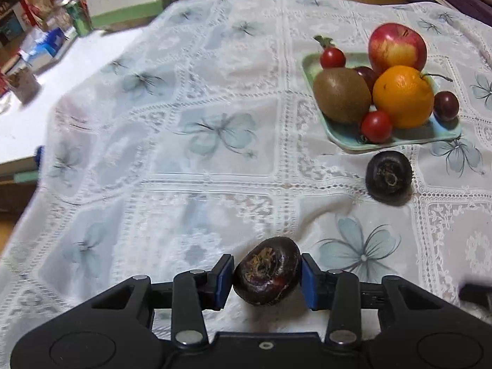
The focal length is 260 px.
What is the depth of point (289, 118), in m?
0.255
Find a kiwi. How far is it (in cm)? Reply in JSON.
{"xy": [341, 92], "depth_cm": 23.0}
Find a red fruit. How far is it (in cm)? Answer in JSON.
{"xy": [376, 124], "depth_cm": 23.2}
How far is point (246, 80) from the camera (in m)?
0.283
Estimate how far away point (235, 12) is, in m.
0.415
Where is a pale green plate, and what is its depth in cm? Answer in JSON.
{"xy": [343, 135], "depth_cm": 24.9}
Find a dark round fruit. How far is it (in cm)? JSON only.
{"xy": [267, 274], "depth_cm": 13.3}
